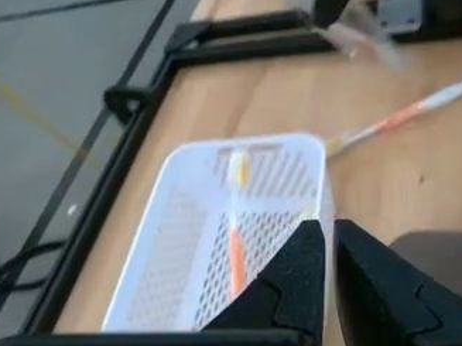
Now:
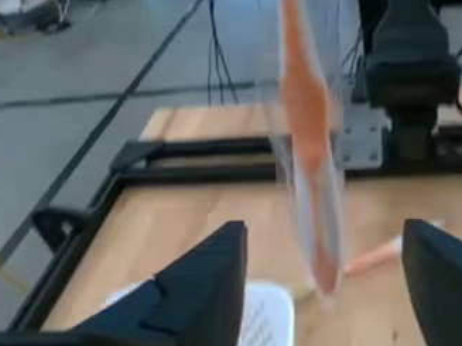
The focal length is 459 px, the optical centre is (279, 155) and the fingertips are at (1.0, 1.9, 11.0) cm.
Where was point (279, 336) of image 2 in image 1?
[316, 180]
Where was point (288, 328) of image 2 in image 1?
[320, 171]
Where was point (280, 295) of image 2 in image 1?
[316, 146]
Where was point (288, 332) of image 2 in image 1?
[320, 174]
